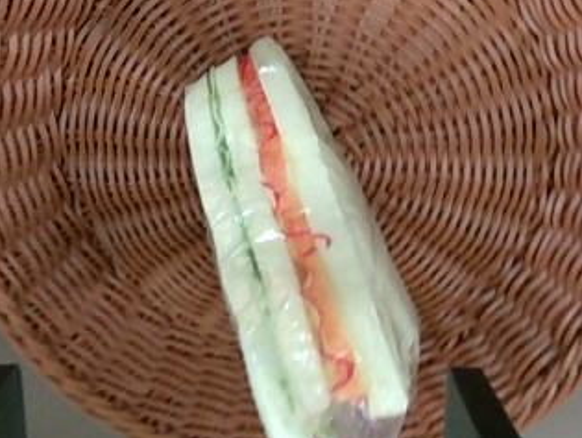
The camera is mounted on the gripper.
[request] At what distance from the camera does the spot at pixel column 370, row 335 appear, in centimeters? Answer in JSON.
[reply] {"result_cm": 23.5}
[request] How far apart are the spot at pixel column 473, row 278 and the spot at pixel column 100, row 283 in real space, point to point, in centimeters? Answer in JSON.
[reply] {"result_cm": 17.4}
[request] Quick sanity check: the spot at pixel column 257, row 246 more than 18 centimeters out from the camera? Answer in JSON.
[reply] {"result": true}
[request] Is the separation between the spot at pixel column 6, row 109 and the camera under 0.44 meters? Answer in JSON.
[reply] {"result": true}
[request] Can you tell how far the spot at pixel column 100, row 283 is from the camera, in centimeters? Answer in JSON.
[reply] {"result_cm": 34.2}
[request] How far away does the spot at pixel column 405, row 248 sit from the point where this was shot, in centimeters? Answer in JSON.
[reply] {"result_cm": 33.0}
